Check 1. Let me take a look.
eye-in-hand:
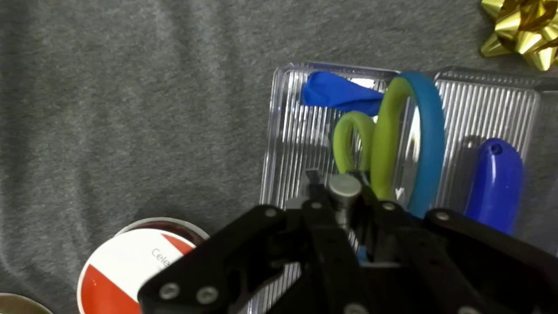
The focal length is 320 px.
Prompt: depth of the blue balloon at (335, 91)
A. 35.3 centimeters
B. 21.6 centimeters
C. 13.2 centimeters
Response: B.

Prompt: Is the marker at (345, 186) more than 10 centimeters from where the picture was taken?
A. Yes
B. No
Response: A.

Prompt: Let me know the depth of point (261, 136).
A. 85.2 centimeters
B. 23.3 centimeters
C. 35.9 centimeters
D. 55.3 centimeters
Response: B.

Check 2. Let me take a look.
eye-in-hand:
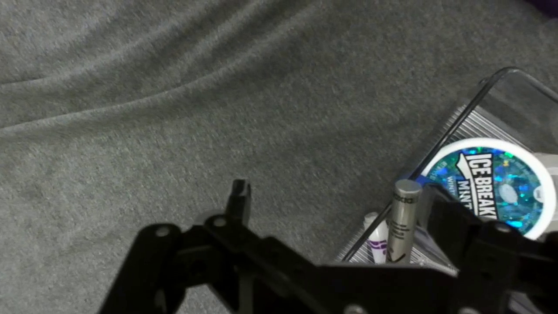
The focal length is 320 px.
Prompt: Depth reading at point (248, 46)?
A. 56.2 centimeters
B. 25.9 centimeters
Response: B.

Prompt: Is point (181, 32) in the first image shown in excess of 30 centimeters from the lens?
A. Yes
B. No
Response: B.

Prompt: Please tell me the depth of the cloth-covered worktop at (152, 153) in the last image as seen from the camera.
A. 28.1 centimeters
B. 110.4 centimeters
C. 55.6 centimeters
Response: A.

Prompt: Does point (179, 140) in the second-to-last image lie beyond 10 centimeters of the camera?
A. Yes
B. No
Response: A.

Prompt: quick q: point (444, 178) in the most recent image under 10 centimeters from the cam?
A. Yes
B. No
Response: B.

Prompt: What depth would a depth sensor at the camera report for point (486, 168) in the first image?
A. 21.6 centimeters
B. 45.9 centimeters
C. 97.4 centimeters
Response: A.

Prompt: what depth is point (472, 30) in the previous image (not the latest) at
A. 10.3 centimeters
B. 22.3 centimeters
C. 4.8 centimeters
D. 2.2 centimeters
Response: B.

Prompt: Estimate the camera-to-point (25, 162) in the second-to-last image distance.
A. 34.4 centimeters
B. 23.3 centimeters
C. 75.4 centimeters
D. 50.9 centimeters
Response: B.

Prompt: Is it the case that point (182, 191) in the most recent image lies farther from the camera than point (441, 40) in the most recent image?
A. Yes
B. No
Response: A.

